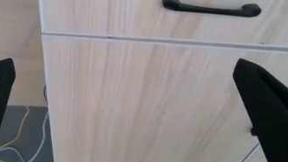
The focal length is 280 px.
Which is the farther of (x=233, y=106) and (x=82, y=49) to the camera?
(x=233, y=106)

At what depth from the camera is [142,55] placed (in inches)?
15.43

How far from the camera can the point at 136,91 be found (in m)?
0.450

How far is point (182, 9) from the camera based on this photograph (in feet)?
1.067

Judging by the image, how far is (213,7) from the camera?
34.4 centimetres

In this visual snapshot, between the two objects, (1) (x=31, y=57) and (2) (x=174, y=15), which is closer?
(2) (x=174, y=15)

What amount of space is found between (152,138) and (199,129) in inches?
3.46

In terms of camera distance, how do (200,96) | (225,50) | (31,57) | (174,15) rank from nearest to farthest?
(174,15)
(225,50)
(200,96)
(31,57)

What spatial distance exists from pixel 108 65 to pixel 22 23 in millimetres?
651

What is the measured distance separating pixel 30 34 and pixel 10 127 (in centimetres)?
43.4

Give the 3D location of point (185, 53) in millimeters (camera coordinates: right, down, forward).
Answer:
(55, -36, 397)

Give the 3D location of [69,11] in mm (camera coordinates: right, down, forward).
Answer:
(-85, -79, 327)

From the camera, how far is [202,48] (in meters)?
0.391

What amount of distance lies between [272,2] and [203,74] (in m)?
0.132

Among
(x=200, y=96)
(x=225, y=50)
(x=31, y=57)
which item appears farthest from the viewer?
(x=31, y=57)

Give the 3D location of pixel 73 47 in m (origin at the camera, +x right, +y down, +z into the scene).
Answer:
(-0.091, -0.043, 0.368)

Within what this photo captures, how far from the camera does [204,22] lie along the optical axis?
0.360 metres

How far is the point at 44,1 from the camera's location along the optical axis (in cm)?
31.3

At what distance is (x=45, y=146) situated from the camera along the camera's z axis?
1124 mm

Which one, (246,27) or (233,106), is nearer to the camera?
(246,27)

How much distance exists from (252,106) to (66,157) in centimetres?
54.4

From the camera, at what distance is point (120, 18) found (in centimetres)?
34.3
